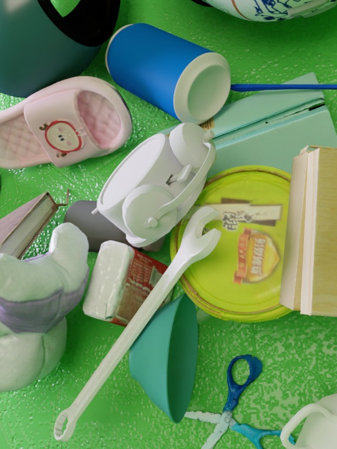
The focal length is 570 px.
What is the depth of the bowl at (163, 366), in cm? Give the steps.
Endpoints: (182, 294), (174, 422)
True span: about 12.3 cm
Span in the image = sqrt((182 - 174)^2 + (422 - 294)^2) = 128 px
Distance = focal length * true span / span in the image = 570 * 12.3 / 128 = 54.8 cm
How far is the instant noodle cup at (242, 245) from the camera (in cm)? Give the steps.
Endpoints: (239, 166), (239, 322)
True span: about 15.0 cm
Span in the image = 322 - 166 = 156 px
Distance = focal length * true span / span in the image = 570 * 15.0 / 156 = 54.8 cm
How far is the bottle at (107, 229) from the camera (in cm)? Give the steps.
Endpoints: (70, 205), (156, 251)
True span: about 11.0 cm
Span in the image = sqrt((156 - 70)^2 + (251 - 205)^2) = 98 px
Distance = focal length * true span / span in the image = 570 * 11.0 / 98 = 64.0 cm
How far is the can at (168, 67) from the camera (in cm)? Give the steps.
Endpoints: (107, 48), (226, 99)
True span: about 14.6 cm
Span in the image = sqrt((226 - 107)^2 + (99 - 48)^2) = 129 px
Distance = focal length * true span / span in the image = 570 * 14.6 / 129 = 64.5 cm
